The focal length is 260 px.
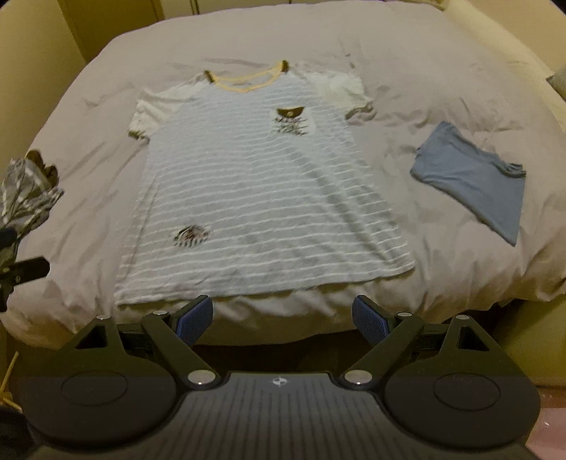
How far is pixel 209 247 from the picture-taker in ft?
1.342

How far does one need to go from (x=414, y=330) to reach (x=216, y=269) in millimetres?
344

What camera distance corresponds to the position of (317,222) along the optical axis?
41.6 cm

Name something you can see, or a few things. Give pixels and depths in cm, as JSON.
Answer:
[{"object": "folded blue garment", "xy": [470, 187], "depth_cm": 42.5}, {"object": "striped light-blue T-shirt", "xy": [254, 198], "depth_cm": 43.8}]

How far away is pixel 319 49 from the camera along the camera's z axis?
64.9cm

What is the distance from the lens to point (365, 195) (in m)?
0.424

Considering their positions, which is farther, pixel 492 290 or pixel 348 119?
pixel 348 119

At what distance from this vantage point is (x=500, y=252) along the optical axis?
0.360m

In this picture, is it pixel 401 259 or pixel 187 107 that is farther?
pixel 187 107

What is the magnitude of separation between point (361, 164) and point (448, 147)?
0.247m

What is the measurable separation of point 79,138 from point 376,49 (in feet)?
3.046

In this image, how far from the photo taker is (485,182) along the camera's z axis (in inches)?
16.66

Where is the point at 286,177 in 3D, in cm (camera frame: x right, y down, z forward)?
(1.4, -11.5, 45.4)

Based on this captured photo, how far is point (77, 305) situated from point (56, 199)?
0.300 metres

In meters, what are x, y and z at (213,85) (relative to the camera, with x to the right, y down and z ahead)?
(-0.173, -0.422, 0.600)

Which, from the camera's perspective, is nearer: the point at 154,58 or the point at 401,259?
the point at 401,259

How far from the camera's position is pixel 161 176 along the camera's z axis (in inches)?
18.53

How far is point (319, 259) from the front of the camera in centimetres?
39.4
